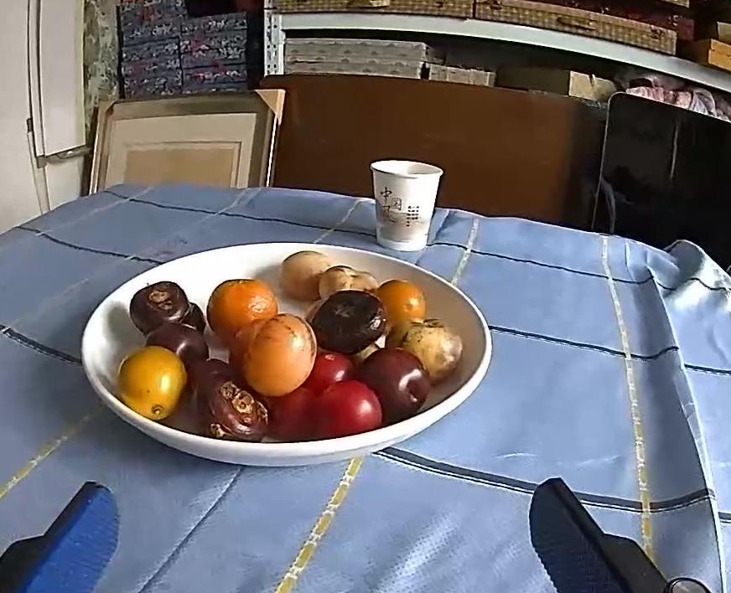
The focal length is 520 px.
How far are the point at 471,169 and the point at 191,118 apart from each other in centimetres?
80.9

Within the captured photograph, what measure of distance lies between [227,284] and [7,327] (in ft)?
0.696

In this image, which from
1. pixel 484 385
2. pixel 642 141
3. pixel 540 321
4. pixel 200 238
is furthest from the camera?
pixel 642 141

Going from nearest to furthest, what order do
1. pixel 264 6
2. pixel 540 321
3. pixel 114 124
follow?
pixel 540 321 → pixel 264 6 → pixel 114 124

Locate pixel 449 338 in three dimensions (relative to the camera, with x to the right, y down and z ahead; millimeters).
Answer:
(49, 24, 299)

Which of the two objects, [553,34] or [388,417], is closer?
[388,417]

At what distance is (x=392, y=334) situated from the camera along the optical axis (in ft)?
0.985

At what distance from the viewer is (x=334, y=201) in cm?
67.4

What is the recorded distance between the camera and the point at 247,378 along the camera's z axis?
0.810 ft

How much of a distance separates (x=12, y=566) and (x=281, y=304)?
337mm

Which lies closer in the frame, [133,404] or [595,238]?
[133,404]

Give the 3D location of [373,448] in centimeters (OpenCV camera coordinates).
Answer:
(0.4, 7.0, 23.1)

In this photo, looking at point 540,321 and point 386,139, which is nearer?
point 540,321

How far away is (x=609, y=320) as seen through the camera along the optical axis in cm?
42.6

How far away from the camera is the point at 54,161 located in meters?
1.417

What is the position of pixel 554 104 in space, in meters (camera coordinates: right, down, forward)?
(0.479, -0.489, 1.181)

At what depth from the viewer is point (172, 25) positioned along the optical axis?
145.0 centimetres

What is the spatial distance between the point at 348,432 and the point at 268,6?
141.2cm

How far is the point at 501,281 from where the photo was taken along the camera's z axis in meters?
0.486

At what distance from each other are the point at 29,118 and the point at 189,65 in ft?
1.765

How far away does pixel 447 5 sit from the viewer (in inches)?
45.94

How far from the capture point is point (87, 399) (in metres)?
0.288

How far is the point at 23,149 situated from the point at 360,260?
141.1 centimetres
